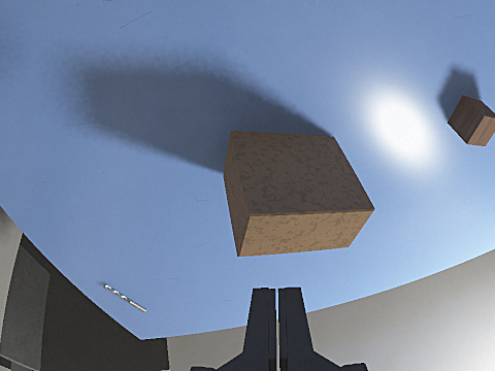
The box at <292, 194> — how much sideways and how much up or down to line up? Report lengths in inches.
=> 0.3 inches right and 1.2 inches up.
in gripper-cam coordinates, is the drill bit an up move or a down move?
=> Direction: down.
lateral/vertical alignment correction for the block at <473, 122>
Report lengths in inches.
=> I'd say 5.4 inches right and 2.3 inches up.
Looking through the gripper camera, what's the vertical distance between the gripper's aim line and point <59, 88>? Report lengths in inches.
=> 3.4 inches up.
find the forward offset of the box at <292, 194> from the fingertips along the approach axis
Report lengths in inches.
=> 1.6 inches along the approach axis.
if the hand moves 2.7 inches straight ahead, does it still fall short of the drill bit
=> yep
Gripper tips nearest to point <73, 234> or point <221, 117>?
=> Point <221, 117>, it's closer.
